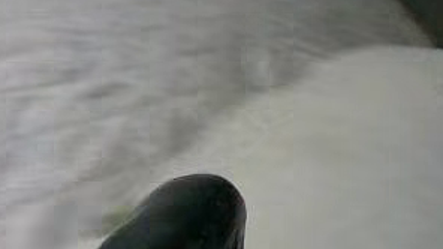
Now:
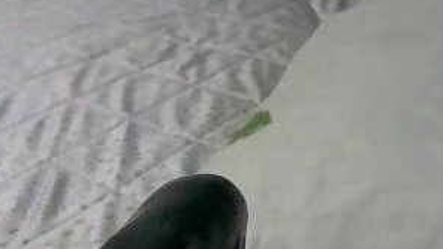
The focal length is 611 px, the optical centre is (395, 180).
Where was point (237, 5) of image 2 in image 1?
[166, 39]
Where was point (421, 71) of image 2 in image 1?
[341, 204]
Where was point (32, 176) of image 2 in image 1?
out of view
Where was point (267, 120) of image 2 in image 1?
hidden
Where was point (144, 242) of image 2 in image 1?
on the gripper
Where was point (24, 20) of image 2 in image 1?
out of view
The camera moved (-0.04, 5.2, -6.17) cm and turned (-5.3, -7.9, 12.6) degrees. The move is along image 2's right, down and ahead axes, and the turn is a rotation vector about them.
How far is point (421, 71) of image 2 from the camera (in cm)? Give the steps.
Match in image 1: (341, 204)
Lens distortion: small
Without the rotation = (341, 204) rotated by (5.3, 7.9, -12.6) degrees = (425, 150)
Disparity in y = 150 - 71 = 79 px
Pixels from centre = 150 - 180 = -30 px
Depth = (focal length * move down - pixels from centre * move ahead) / disparity = (611 * 5.2 - (-30) * (-6.17)) / 79 = (3177.2 - 185.1) / 79 = 2992.1 / 79 = 37.9 cm
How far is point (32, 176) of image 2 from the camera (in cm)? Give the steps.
Match in image 1: out of view, so can't triangulate
Depth by eye ~ 57.5 cm
